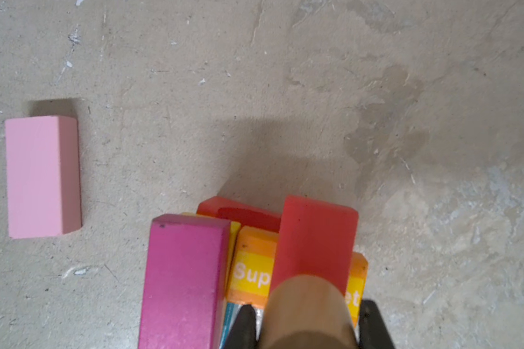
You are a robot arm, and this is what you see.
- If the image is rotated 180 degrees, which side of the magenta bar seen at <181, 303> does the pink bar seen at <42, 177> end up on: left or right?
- Right.
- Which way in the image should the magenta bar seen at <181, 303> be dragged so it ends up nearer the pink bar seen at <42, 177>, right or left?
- Left.
